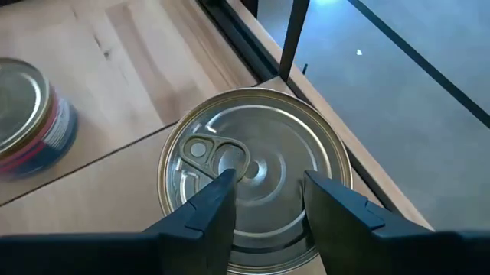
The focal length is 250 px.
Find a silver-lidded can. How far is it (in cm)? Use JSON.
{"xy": [38, 115], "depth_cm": 15.4}
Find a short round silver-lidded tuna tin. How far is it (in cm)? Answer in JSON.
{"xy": [254, 132], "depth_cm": 12.8}
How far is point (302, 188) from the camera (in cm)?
11.8
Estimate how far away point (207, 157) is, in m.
0.120
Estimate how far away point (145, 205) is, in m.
0.128
